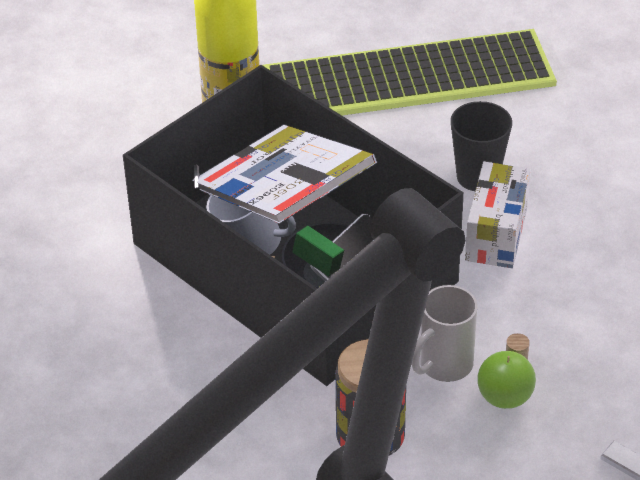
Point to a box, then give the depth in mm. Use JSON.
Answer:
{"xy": [497, 215], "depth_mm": 2497}

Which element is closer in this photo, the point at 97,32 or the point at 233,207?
the point at 233,207

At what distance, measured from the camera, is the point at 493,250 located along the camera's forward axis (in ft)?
8.25

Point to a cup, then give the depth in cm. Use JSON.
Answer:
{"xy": [478, 139], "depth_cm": 265.5}

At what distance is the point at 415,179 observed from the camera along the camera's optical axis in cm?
245.1

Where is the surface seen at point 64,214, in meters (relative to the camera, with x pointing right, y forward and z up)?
(-0.366, 2.621, 0.037)

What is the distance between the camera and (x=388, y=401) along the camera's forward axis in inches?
75.81

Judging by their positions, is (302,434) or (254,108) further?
(254,108)

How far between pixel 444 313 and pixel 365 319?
0.11 meters

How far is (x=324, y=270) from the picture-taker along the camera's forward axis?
7.810ft

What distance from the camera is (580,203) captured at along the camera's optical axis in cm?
262.1

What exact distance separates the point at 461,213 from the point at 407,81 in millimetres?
427

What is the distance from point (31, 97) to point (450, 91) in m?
0.64

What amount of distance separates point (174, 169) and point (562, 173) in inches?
22.35

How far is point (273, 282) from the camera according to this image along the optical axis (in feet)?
7.68

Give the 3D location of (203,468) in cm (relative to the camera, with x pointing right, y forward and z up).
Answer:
(-14.6, 229.5, -28.7)

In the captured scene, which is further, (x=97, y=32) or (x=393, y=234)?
(x=97, y=32)

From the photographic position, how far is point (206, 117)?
100.22 inches

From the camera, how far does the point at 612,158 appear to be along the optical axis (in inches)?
105.78
